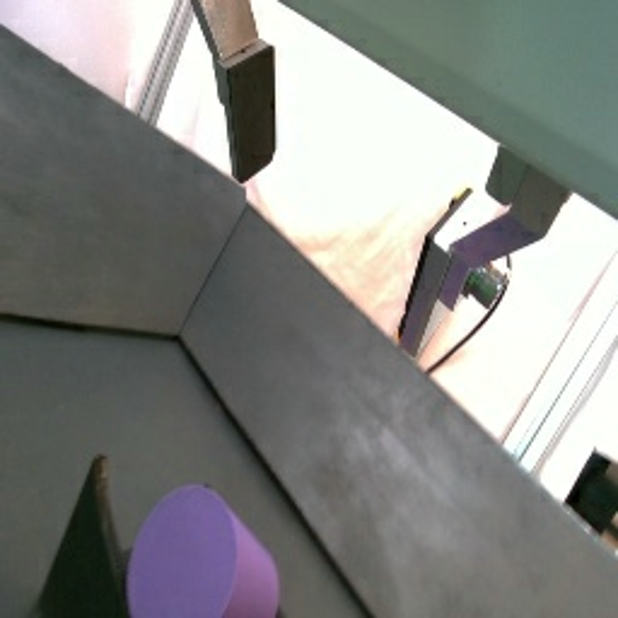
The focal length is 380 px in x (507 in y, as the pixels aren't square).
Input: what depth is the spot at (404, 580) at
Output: Maybe 347 mm.
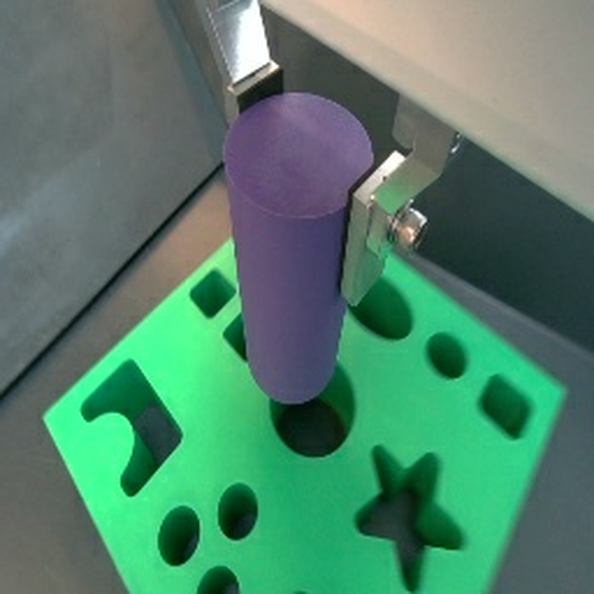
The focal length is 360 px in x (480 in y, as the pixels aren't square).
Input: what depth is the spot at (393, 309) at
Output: Maybe 275 mm.
